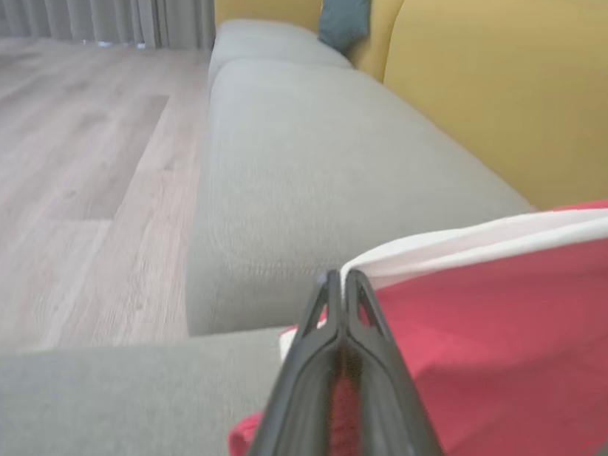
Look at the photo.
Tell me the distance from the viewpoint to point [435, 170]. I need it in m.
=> 0.615 metres.
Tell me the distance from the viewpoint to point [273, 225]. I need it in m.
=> 0.463 metres.
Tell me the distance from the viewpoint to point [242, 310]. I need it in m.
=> 0.425 metres.
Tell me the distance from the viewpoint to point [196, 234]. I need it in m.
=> 0.503 metres.
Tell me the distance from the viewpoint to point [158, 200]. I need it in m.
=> 1.156 metres.
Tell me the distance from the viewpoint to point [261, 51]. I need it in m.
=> 1.418 metres.
